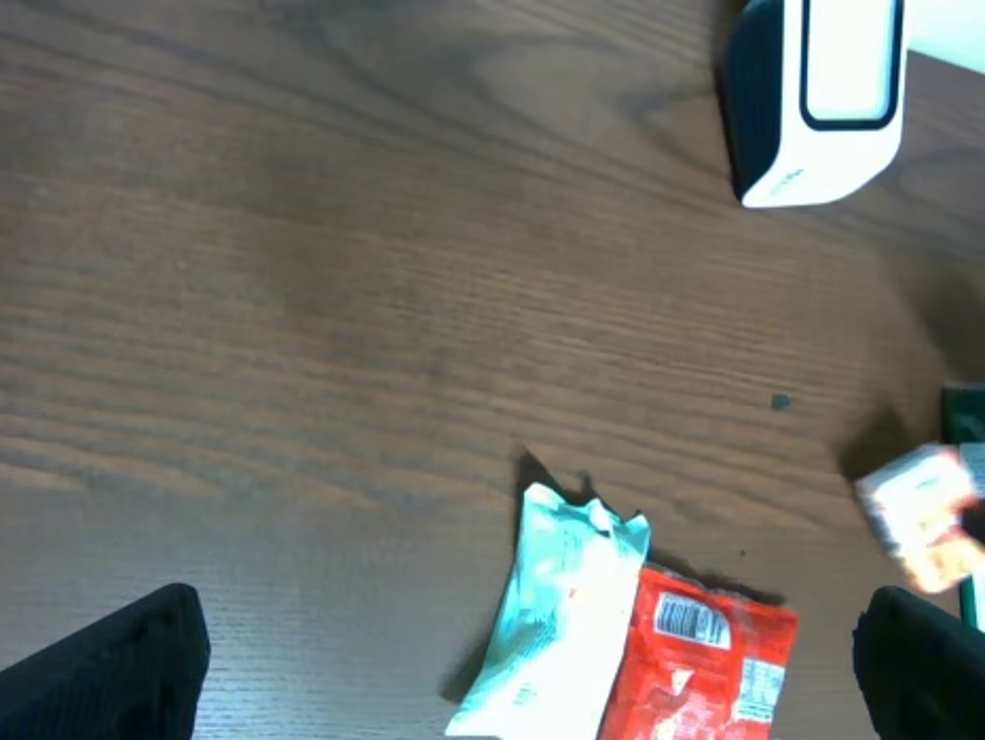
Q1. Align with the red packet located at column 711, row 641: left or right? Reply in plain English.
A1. Right, I think.

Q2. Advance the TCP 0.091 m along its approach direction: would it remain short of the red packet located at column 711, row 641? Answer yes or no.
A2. Yes.

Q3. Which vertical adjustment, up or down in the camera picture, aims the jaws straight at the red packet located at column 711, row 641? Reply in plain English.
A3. I'd say down.

